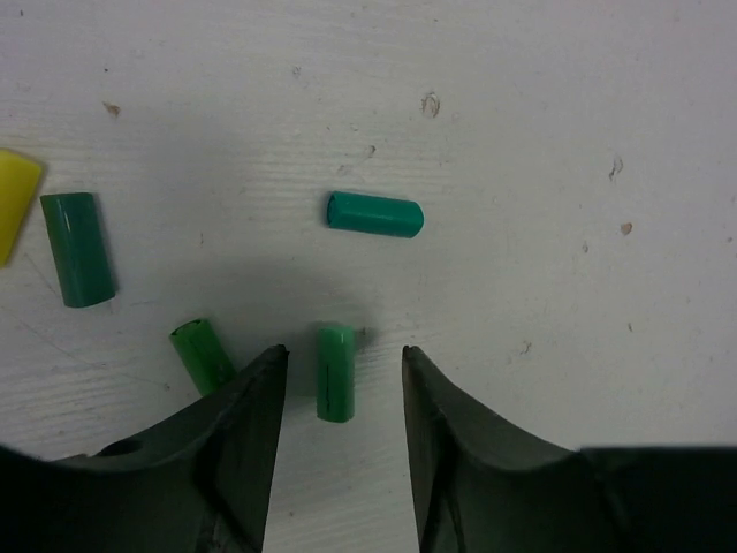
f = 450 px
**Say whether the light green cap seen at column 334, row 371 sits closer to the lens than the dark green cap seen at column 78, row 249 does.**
No.

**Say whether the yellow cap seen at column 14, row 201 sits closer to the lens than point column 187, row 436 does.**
No.

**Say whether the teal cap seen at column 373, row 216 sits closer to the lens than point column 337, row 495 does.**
Yes.

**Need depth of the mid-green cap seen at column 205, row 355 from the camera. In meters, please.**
Somewhere near 0.136 meters.

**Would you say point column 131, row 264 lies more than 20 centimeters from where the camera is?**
No.

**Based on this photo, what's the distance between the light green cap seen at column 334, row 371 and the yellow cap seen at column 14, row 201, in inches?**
About 4.0 inches.

